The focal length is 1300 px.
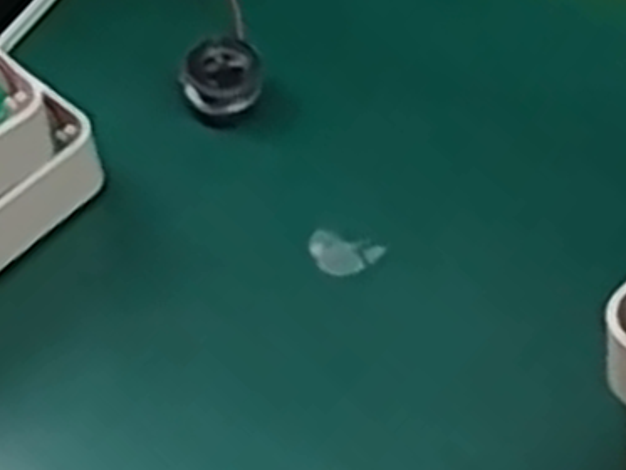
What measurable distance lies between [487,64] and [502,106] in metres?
0.026

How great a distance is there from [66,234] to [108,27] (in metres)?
0.139

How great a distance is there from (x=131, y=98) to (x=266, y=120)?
2.84 inches

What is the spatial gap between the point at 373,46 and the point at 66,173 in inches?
6.99

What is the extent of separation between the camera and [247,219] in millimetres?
612

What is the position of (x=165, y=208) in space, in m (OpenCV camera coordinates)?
(-0.070, -0.012, 0.620)

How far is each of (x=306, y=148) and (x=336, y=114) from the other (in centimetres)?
2.8

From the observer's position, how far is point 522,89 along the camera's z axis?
683 mm

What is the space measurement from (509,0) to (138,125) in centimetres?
21.3

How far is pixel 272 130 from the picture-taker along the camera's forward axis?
2.093 feet

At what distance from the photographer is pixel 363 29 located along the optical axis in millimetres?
685

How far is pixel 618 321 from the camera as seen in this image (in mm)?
423

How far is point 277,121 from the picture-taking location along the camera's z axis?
0.640 m

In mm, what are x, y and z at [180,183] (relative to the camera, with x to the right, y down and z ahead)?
(-64, -25, 628)

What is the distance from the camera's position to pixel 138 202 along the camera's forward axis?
0.623 meters

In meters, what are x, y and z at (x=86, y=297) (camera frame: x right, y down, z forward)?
(-0.105, 0.029, 0.608)

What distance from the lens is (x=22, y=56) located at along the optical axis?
0.709 meters

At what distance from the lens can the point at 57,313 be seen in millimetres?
605
